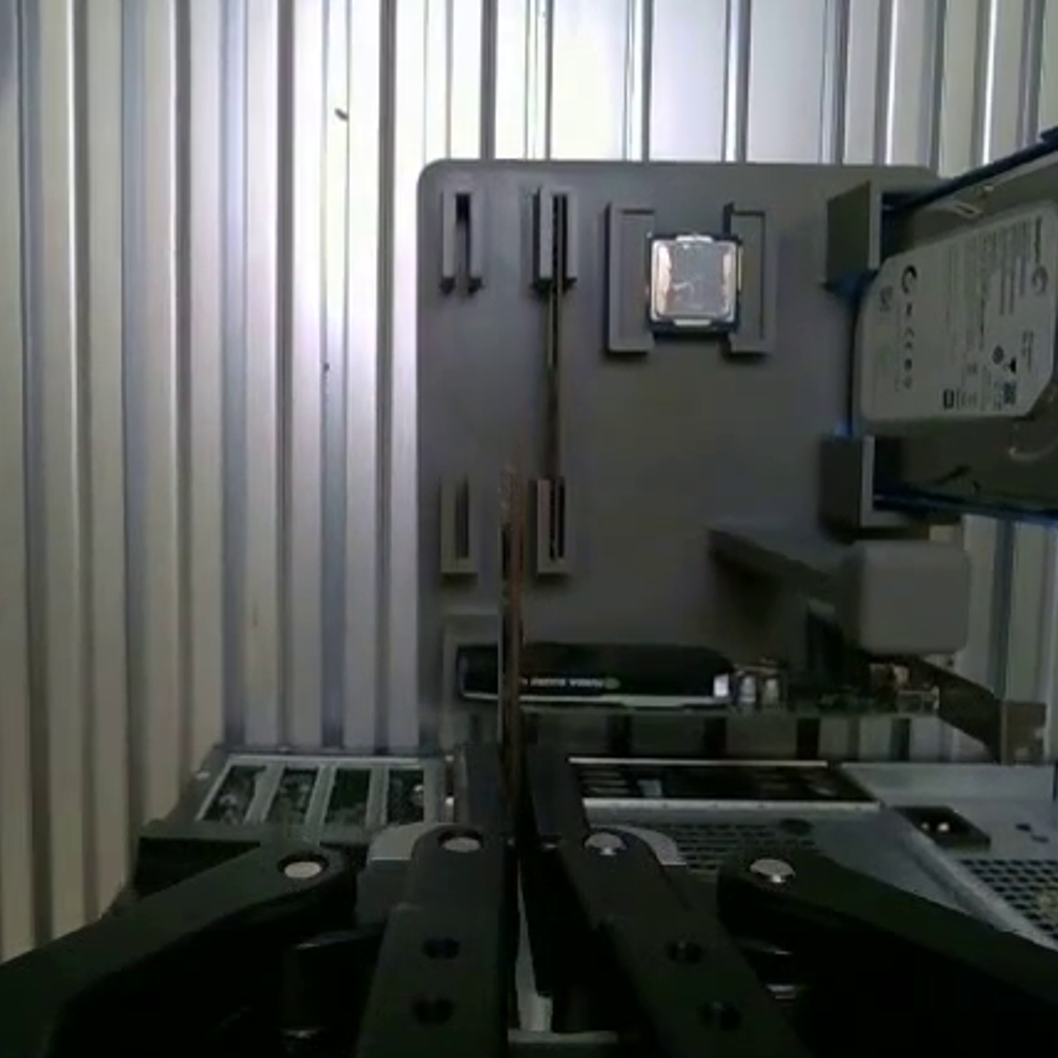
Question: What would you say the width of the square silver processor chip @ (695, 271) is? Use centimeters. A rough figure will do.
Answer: Roughly 3 cm.

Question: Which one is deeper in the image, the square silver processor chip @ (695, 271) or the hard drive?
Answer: The square silver processor chip, I'd say.

